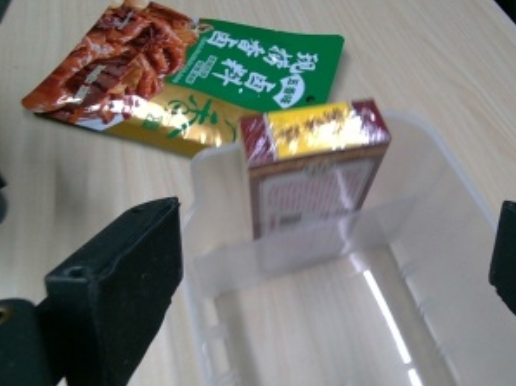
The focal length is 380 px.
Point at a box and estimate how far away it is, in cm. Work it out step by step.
Pixel: (316, 168)
Endpoints: (248, 177), (383, 156)
Size in pixels = √((383 − 248)² + (177 − 156)²) = 137 px
True size ≈ 5.9 cm
Distance from the camera = focal length × true size ÷ size in pixels = 380 × 5.9 ÷ 137 = 16.4 cm
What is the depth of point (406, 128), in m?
0.20
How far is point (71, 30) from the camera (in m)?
0.35
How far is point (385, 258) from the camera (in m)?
0.26
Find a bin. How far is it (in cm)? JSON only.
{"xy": [452, 198], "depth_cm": 19.7}
